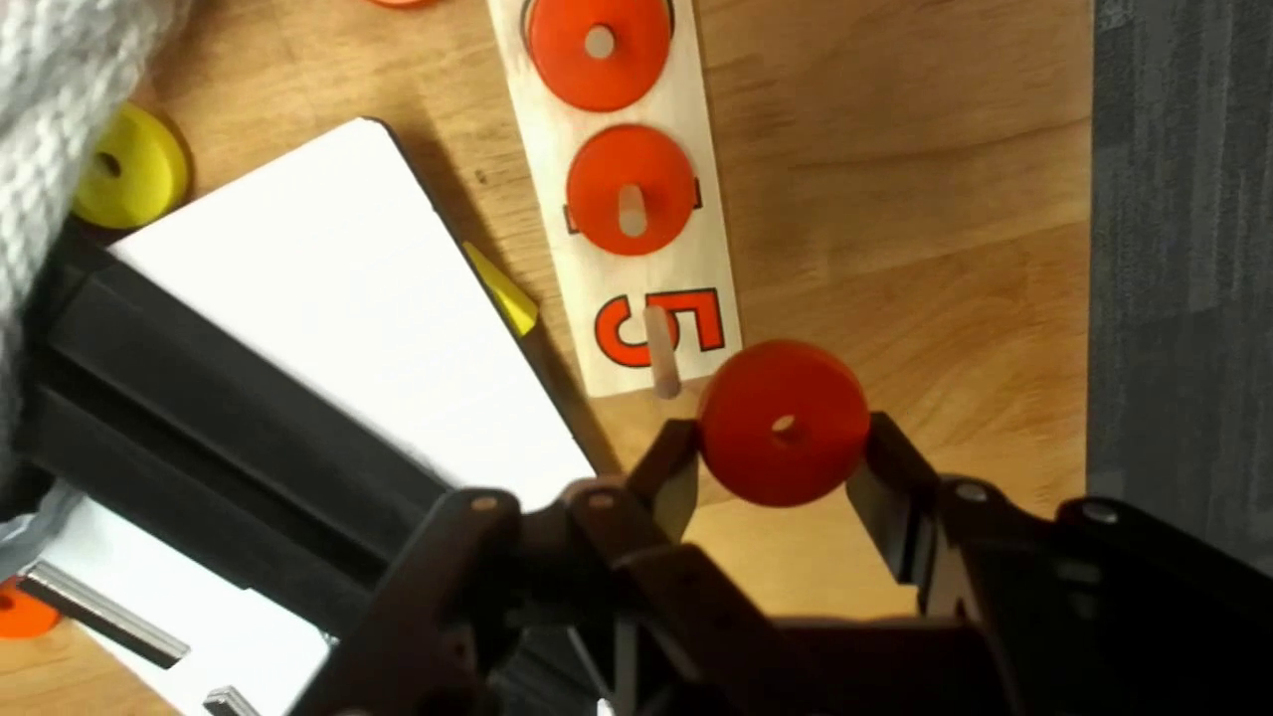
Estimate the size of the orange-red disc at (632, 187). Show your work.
Actual size: about 3.6 cm
Opposite edges: (602, 248), (660, 132)
Size in pixels = sqrt((660 - 602)^2 + (248 - 132)^2) = 130 px
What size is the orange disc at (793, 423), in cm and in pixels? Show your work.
Actual size: about 3.5 cm
Opposite edges: (699, 423), (868, 423)
Size in pixels = 868 - 699 = 169 px
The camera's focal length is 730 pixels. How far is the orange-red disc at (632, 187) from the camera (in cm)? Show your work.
Distance = focal length * actual size / size in pixels = 730 * 3.6 / 130 = 20.2 cm
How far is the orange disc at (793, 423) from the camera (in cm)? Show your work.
Distance = focal length * actual size / size in pixels = 730 * 3.5 / 169 = 15.1 cm
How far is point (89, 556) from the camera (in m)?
0.25
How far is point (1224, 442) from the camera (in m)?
1.38
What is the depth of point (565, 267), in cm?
22.4
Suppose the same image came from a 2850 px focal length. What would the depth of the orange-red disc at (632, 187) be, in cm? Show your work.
Distance = focal length * actual size / size in pixels = 2850 * 3.6 / 130 = 78.9 cm
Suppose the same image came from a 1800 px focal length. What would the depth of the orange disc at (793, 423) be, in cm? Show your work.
Distance = focal length * actual size / size in pixels = 1800 * 3.5 / 169 = 37.3 cm
